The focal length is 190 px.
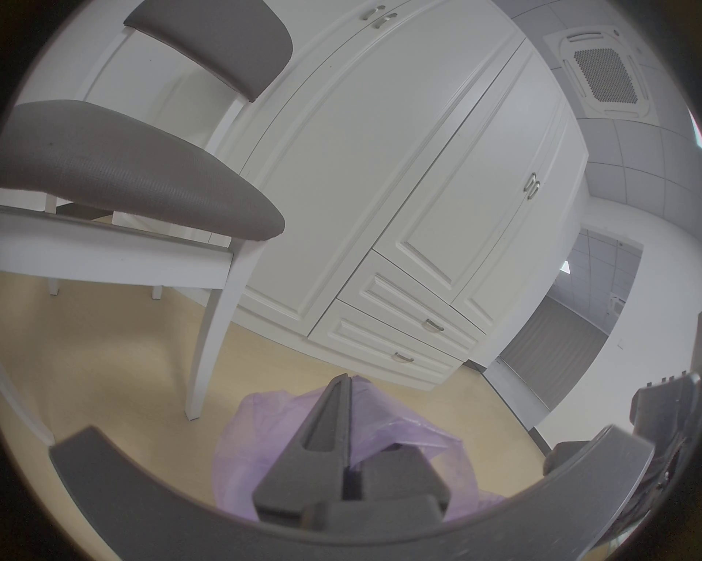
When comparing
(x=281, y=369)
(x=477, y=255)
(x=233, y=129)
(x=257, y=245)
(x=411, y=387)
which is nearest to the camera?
(x=257, y=245)

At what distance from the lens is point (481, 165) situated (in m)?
0.471

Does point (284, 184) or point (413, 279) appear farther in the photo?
point (413, 279)

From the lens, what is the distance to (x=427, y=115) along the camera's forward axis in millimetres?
394

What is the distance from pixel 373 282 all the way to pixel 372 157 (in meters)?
0.351

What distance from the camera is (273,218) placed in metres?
0.157

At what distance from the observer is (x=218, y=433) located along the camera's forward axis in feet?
0.894

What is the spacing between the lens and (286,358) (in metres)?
0.594

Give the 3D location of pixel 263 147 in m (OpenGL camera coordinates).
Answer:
(-0.209, 0.326, -0.375)

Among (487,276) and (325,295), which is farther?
(487,276)

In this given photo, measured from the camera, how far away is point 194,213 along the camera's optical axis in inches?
3.73

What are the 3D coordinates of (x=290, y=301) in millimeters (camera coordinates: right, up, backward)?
(-181, -62, -557)

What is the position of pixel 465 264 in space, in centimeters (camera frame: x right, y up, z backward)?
(41.1, 6.0, -61.0)

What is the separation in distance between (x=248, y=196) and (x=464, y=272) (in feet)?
2.280

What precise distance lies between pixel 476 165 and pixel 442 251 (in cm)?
30.5

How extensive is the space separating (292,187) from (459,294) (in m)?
0.664

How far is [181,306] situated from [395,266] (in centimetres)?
67.4

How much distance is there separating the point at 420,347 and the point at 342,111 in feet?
2.757

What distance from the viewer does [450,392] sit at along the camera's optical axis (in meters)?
1.070

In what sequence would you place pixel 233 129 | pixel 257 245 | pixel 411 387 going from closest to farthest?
pixel 257 245 → pixel 233 129 → pixel 411 387

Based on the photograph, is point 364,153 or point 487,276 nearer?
point 364,153

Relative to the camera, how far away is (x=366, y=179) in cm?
45.0

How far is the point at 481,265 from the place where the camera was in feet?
2.052
